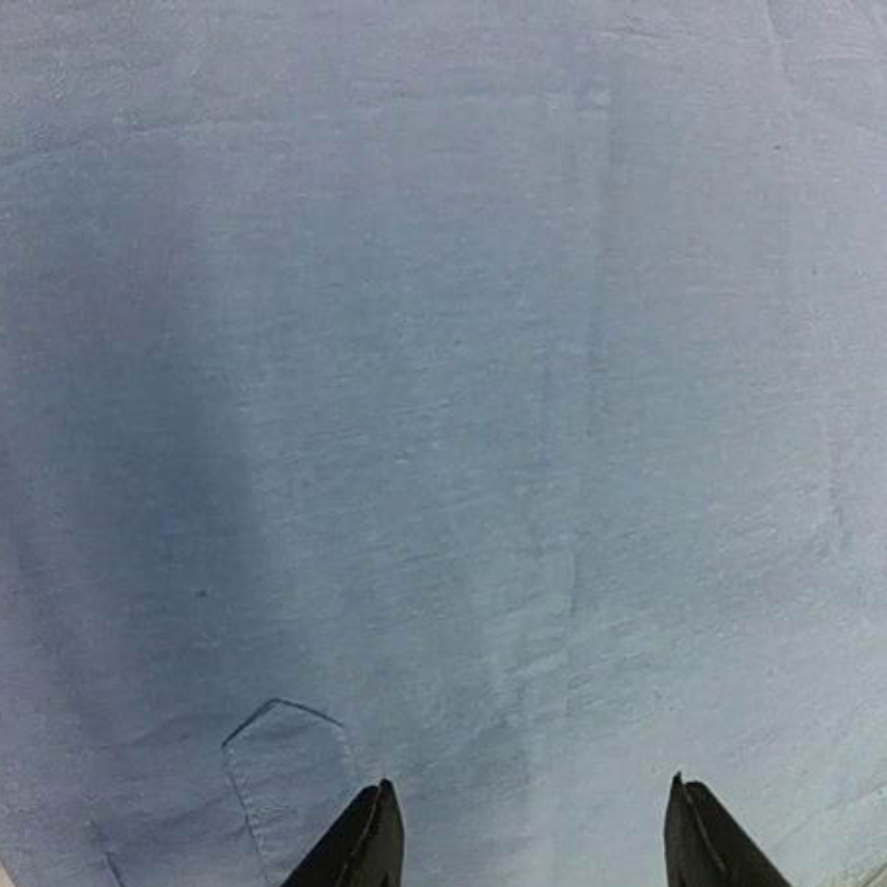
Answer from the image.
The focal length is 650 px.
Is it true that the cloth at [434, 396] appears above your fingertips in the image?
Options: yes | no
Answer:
yes
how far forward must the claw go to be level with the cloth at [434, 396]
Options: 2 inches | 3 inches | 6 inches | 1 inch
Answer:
3 inches
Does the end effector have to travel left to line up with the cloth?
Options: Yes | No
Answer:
Yes
